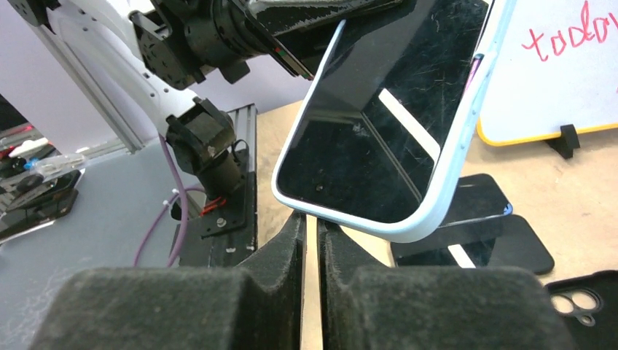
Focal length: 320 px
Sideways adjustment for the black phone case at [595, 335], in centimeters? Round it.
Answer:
22 cm right.
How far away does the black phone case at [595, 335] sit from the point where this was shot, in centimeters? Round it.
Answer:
About 25 cm.
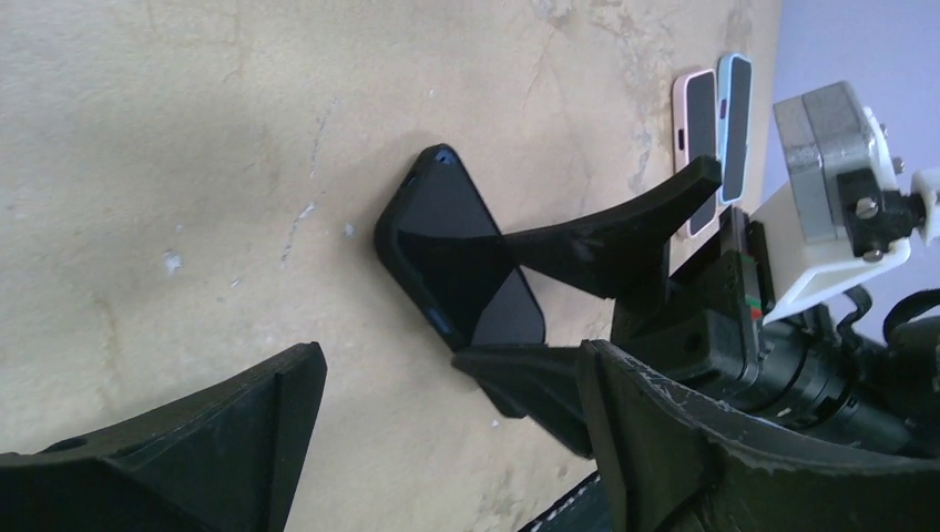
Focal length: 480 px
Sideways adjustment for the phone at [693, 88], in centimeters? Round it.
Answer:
20 cm right.
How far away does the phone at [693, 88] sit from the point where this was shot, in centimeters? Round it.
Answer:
About 42 cm.
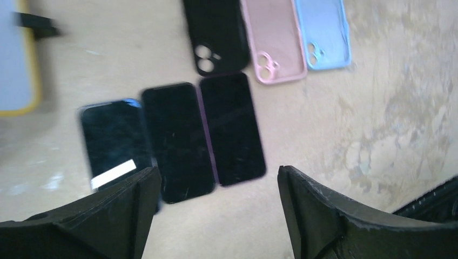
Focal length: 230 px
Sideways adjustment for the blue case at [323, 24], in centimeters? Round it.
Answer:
14 cm right.
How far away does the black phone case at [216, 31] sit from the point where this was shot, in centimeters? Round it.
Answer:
About 31 cm.
